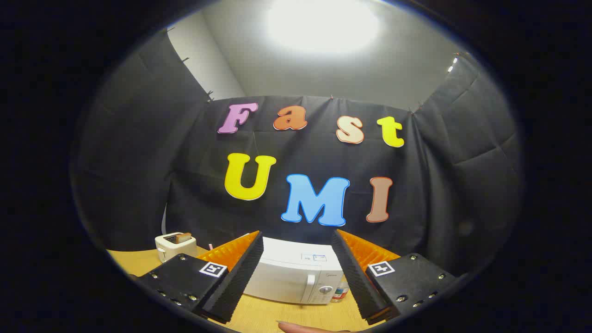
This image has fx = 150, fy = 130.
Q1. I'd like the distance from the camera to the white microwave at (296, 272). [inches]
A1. Looks like 13.4 inches.

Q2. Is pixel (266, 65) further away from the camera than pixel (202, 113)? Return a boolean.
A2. true

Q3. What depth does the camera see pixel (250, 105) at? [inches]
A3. Close to 41.0 inches.

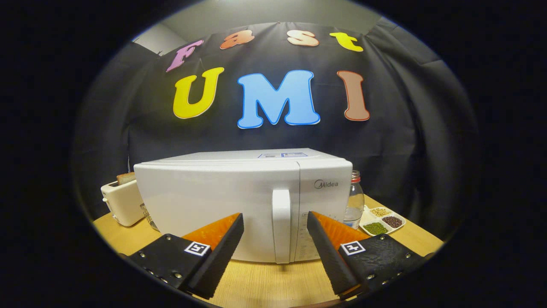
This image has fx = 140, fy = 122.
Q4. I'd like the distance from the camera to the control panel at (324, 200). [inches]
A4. Looks like 6.2 inches.

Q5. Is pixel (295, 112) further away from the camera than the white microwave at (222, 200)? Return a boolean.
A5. true

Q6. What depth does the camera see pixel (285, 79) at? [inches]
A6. Close to 20.2 inches.

